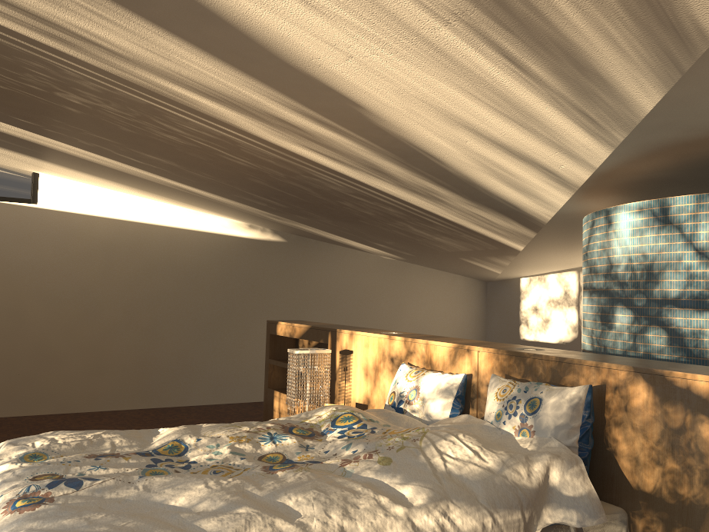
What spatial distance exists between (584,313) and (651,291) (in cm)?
74

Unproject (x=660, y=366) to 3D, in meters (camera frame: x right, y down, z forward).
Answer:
(1.14, 0.37, 2.45)

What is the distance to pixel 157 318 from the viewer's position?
281 inches

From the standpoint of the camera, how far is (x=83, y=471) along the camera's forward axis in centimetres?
235

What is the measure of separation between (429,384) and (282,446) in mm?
884

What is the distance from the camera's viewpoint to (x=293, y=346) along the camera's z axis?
582 centimetres

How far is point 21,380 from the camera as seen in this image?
21.6ft

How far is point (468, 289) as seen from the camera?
899cm

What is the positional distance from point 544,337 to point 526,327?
334 millimetres

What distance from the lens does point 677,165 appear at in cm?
353

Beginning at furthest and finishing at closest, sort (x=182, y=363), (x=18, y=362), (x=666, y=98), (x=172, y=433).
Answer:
(x=182, y=363), (x=18, y=362), (x=172, y=433), (x=666, y=98)

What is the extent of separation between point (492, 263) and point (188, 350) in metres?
3.40

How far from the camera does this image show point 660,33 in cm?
212

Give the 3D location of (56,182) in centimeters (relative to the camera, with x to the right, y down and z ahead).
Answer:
(-285, -80, 674)

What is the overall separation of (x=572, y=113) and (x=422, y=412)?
1.56 m

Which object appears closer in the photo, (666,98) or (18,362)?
(666,98)

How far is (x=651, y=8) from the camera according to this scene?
6.54 feet

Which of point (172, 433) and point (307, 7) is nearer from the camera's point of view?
point (307, 7)

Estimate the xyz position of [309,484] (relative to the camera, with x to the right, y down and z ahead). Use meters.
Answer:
(-0.14, 0.68, 2.14)

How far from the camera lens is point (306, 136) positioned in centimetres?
396

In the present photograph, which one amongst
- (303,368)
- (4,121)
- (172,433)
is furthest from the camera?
(4,121)

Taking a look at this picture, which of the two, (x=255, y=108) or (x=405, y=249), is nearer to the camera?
(x=255, y=108)

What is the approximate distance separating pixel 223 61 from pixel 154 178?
3157mm
